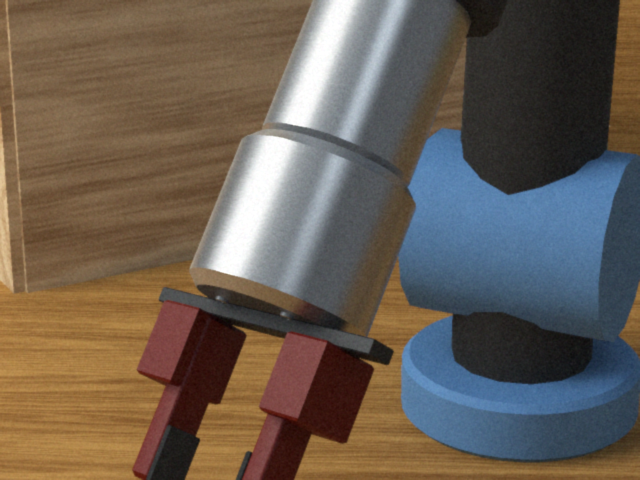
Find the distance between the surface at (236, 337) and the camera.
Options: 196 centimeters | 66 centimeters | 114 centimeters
66 centimeters
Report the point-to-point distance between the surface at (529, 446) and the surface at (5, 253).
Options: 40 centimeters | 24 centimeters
40 centimeters
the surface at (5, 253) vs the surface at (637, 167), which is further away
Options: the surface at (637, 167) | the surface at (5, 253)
the surface at (5, 253)
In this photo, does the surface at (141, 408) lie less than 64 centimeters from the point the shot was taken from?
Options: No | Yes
No
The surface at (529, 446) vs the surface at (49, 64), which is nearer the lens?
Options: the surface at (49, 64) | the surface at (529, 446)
the surface at (529, 446)
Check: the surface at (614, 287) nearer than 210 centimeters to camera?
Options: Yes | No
Yes
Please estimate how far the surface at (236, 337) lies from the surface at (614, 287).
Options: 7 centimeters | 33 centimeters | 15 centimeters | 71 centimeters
33 centimeters
